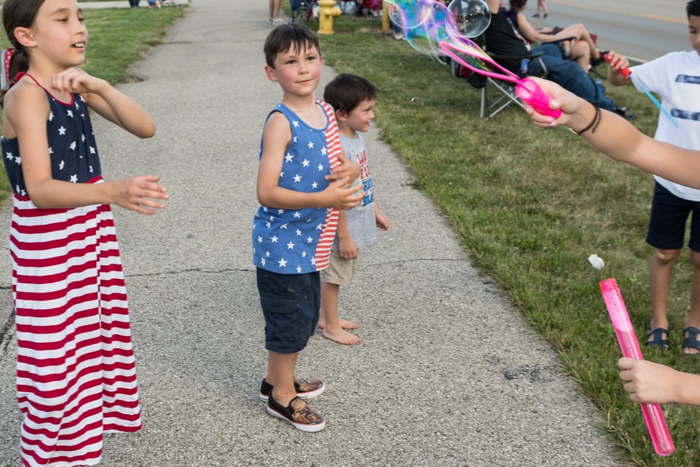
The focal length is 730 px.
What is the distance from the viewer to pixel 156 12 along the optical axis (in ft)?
59.3

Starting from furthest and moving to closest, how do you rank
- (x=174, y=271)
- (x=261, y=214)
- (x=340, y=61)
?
(x=340, y=61), (x=174, y=271), (x=261, y=214)

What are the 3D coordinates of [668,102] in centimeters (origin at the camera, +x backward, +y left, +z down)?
(-376, -163, -67)

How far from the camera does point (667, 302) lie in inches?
161

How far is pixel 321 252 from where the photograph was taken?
2960 millimetres

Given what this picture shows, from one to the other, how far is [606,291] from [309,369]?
191 centimetres

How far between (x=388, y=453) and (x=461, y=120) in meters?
5.59

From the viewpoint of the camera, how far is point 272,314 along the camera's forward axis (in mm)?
2912

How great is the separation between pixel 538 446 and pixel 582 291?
146 cm

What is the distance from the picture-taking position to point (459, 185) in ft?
19.4

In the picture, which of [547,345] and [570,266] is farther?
[570,266]

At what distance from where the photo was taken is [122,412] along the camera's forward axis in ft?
8.50

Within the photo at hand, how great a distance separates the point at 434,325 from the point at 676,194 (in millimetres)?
1371

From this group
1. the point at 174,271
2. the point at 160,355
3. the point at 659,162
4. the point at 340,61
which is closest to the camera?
the point at 659,162

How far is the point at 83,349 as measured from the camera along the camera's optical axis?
7.82ft

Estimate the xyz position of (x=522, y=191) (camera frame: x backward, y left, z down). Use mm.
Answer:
(-5832, -1374, -340)

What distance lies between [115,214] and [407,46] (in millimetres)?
8757

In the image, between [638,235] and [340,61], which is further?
[340,61]

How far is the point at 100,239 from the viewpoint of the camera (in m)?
2.43

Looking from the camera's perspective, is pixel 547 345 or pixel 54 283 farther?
pixel 547 345

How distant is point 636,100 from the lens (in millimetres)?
9153

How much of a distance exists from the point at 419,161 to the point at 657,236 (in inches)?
117

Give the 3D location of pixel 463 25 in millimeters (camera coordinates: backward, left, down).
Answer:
(-3485, -545, -1000)
